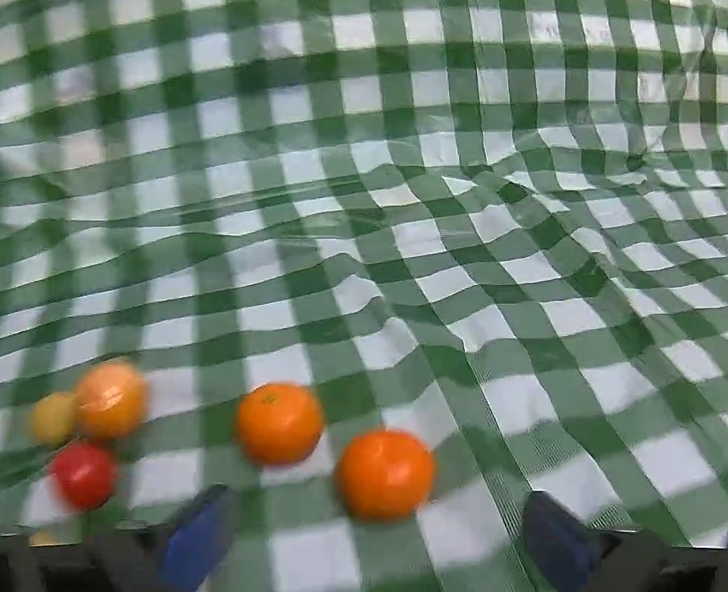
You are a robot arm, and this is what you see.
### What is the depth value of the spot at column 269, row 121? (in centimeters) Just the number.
45.5

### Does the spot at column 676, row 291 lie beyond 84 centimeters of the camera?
No.

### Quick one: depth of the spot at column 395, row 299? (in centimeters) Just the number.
33.7

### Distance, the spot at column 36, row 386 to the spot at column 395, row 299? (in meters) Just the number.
0.223

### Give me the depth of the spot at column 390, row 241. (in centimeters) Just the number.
39.9

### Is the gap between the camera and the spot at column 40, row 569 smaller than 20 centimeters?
Yes.

